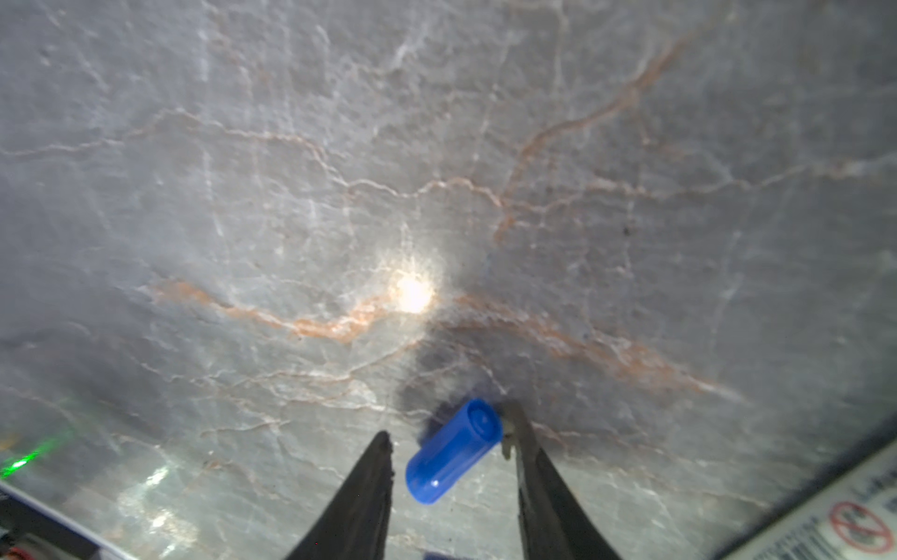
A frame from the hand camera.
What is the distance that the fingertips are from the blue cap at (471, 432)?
1.3 centimetres
